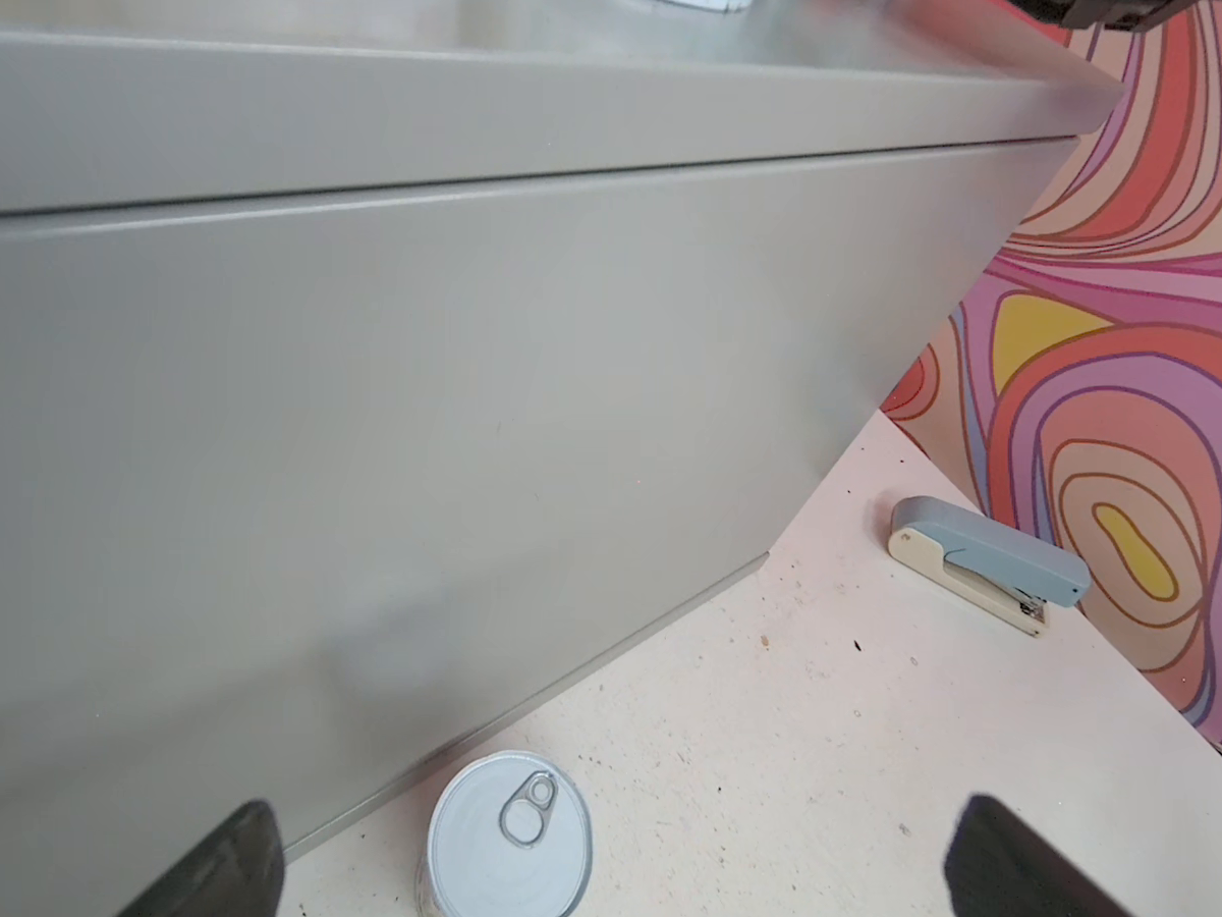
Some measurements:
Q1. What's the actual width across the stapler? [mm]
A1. 66

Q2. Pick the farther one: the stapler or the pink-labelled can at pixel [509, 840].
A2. stapler

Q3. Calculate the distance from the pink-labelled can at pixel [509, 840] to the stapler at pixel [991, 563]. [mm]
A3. 442

